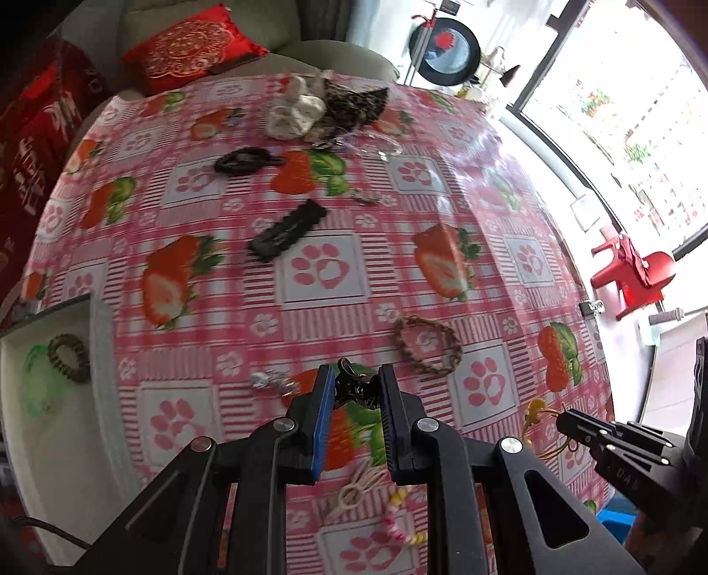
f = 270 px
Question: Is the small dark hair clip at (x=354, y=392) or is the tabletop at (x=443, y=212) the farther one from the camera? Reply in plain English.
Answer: Comparing the small dark hair clip at (x=354, y=392) with the tabletop at (x=443, y=212), the object at greater depth is the tabletop.

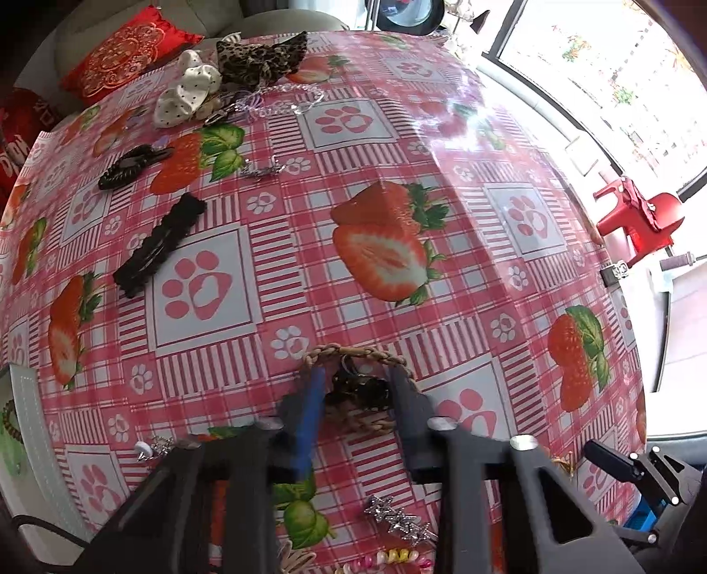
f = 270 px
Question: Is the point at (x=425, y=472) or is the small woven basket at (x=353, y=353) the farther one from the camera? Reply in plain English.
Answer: Comparing the point at (x=425, y=472) with the small woven basket at (x=353, y=353), the object at greater depth is the small woven basket at (x=353, y=353).

